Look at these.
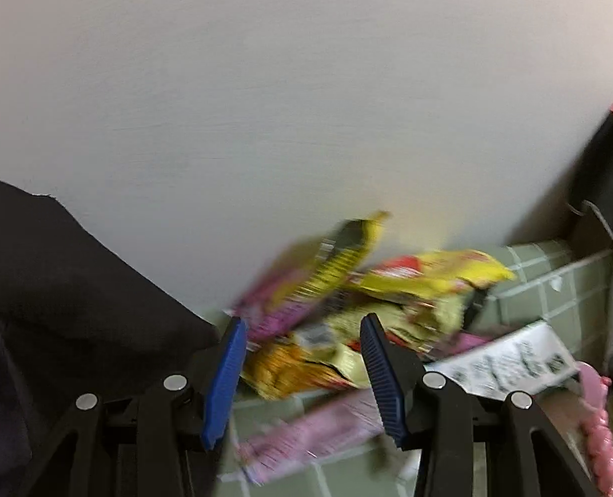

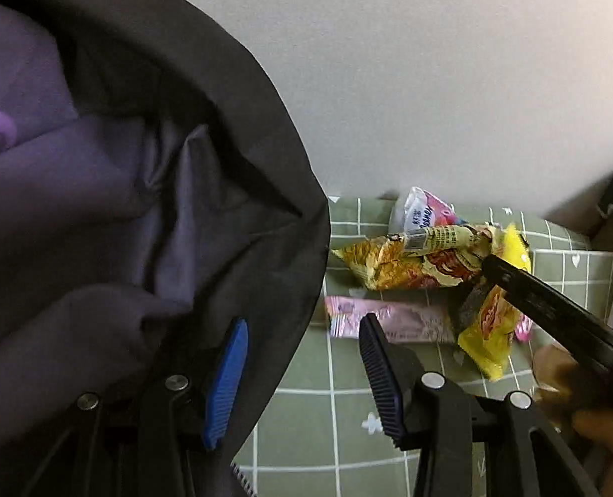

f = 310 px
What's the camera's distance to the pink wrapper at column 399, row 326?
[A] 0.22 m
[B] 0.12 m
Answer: [A] 0.22 m
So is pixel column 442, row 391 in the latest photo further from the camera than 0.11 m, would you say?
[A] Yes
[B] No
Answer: [B] No
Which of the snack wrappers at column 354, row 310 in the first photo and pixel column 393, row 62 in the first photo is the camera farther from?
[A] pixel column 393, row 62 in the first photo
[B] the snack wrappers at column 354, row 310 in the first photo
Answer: [B] the snack wrappers at column 354, row 310 in the first photo
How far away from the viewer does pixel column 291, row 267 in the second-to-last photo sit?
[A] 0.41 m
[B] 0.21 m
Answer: [B] 0.21 m
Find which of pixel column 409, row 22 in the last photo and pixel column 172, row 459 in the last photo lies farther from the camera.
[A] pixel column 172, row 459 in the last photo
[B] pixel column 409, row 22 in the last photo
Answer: [B] pixel column 409, row 22 in the last photo
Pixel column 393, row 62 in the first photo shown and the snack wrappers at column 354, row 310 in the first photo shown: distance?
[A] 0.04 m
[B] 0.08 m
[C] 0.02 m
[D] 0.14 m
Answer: [D] 0.14 m
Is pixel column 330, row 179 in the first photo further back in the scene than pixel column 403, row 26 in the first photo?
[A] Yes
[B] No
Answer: [A] Yes
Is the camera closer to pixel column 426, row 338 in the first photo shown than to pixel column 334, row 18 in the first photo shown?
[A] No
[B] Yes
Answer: [A] No
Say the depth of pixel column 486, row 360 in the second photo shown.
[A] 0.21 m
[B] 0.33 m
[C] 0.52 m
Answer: [A] 0.21 m
